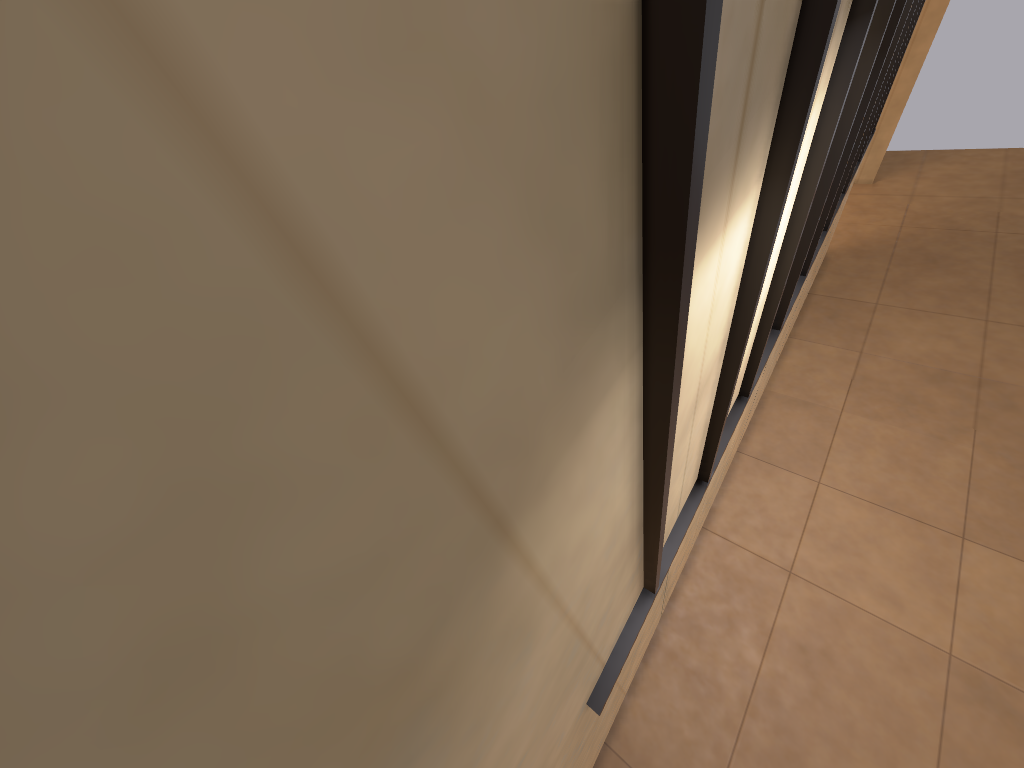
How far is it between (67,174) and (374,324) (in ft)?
0.166

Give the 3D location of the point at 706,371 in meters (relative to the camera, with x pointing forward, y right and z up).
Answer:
(0.469, 0.246, 0.016)

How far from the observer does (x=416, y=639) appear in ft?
0.499

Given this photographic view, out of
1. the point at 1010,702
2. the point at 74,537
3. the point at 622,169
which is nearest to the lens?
the point at 74,537

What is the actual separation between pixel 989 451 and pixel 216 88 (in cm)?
261.2

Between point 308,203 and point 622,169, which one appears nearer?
point 308,203

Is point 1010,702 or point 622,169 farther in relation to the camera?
point 1010,702

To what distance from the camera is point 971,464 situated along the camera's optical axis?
157.5 cm

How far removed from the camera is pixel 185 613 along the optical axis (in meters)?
0.079

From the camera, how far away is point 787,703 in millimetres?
1262

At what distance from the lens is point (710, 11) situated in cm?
12.5

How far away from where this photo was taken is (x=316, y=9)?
6.3 cm

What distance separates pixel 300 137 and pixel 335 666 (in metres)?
0.147

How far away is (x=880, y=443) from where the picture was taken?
1.720m

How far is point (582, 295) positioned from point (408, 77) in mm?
105

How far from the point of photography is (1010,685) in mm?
1165

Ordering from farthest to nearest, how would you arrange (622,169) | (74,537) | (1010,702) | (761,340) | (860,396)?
(860,396) > (1010,702) > (761,340) > (622,169) > (74,537)

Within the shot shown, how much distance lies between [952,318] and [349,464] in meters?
3.162

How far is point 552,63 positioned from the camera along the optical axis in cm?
10.8

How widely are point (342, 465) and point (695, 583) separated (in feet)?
6.076

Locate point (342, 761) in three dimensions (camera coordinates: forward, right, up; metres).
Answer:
(0.140, -0.064, -0.143)

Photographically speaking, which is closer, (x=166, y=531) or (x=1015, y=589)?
(x=166, y=531)

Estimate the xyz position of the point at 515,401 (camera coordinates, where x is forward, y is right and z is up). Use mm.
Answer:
(151, 1, -7)
